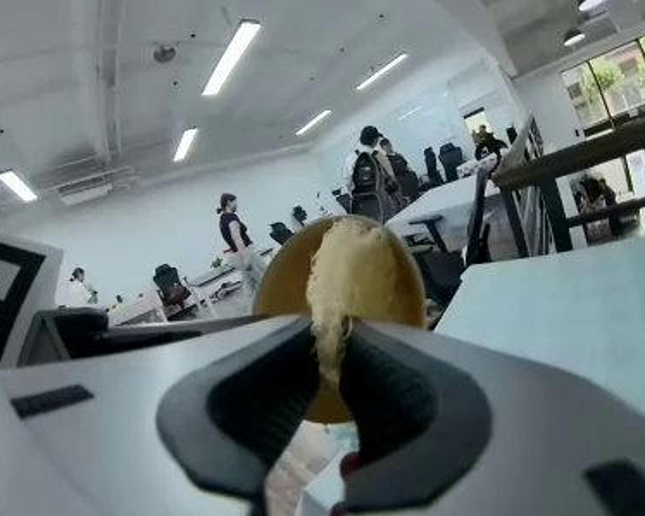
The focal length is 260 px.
Measured from the camera, the surface at <157, 57> is 152 centimetres away.
From where the picture was taken, the surface at <190, 25> is about 201 centimetres away.
From the lens, the surface at <340, 54> is about 381 centimetres away.
